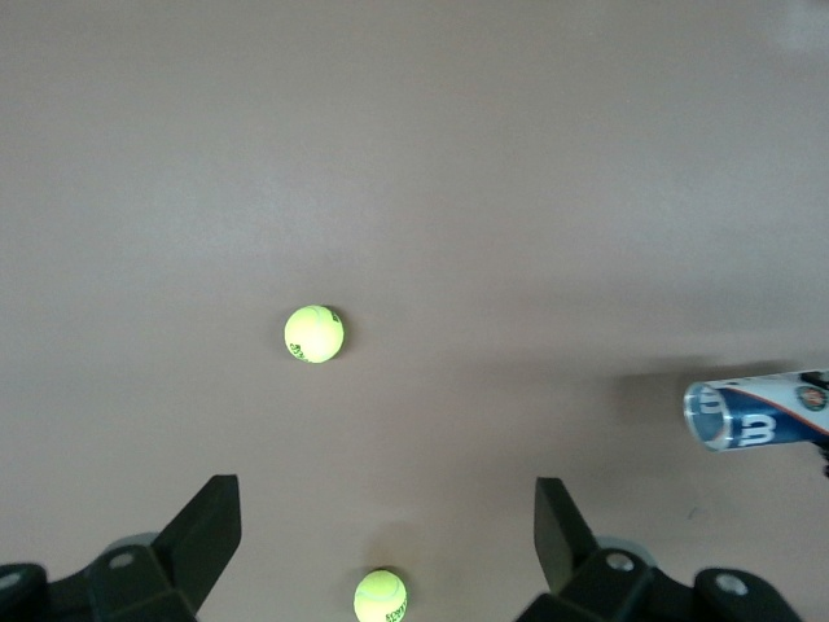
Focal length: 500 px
Teleop check — nudging the hand 90 centimetres forward, would it still be short of the tennis ball @ (315, 333)? Write 1 for yes and 0 for no.
0
Left or right of the gripper: the tennis ball @ (315, 333)?
left
